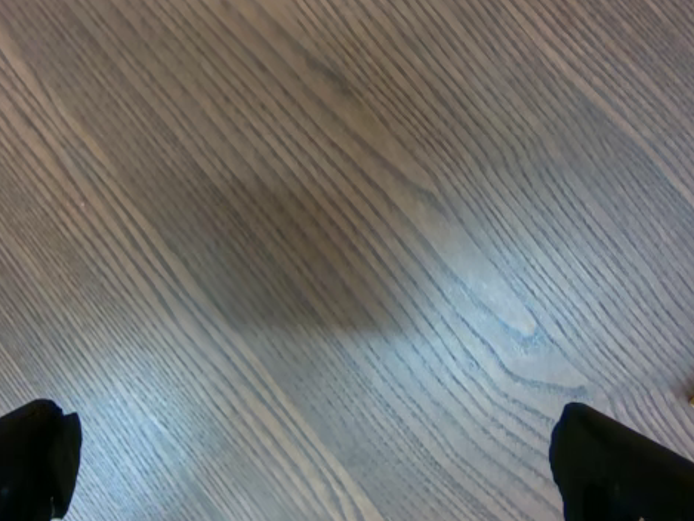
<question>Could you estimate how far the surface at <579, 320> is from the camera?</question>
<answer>About 24.7 centimetres.</answer>
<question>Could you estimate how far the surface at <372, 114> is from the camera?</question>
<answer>About 24.0 centimetres.</answer>
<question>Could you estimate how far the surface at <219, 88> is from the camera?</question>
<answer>About 23.9 centimetres.</answer>
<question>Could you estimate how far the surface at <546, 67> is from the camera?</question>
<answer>About 23.7 centimetres.</answer>
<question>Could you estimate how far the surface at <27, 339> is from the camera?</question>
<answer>About 25.0 centimetres.</answer>
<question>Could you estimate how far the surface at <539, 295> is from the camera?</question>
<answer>About 24.6 centimetres.</answer>
